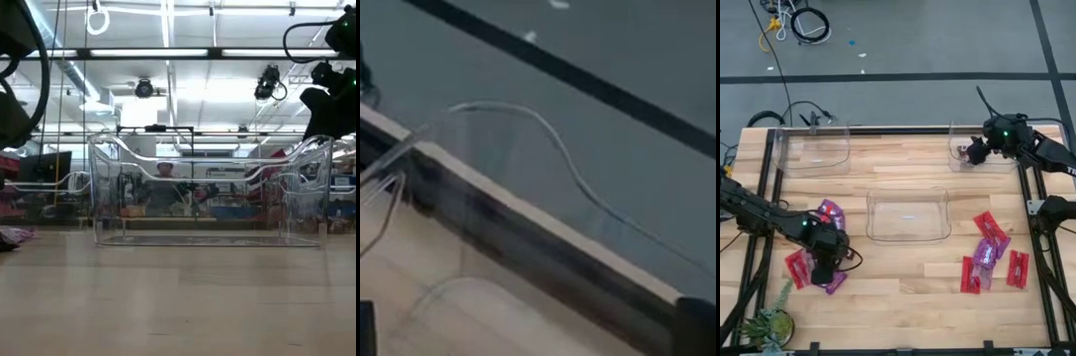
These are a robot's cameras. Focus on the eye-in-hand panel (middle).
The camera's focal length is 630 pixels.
Input: Need to know if the bin at (x=389, y=215) is further from the camera than the spot at pixel (x=678, y=203). Answer yes or no.
Output: No.
Input: Need to know if the spot at pixel (x=376, y=87) is further from the camera than the spot at pixel (x=413, y=345). Answer yes or no.
Output: Yes.
Input: Need to know if the spot at pixel (x=382, y=353) is further from the camera than the spot at pixel (x=401, y=18). Answer yes or no.
Output: No.
